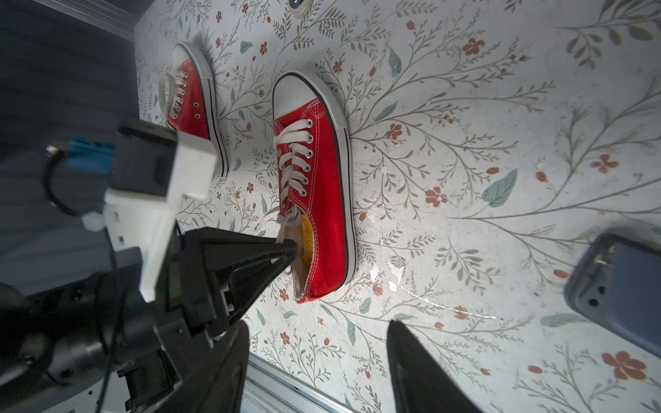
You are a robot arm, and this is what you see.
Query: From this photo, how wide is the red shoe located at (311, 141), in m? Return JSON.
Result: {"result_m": 0.081}
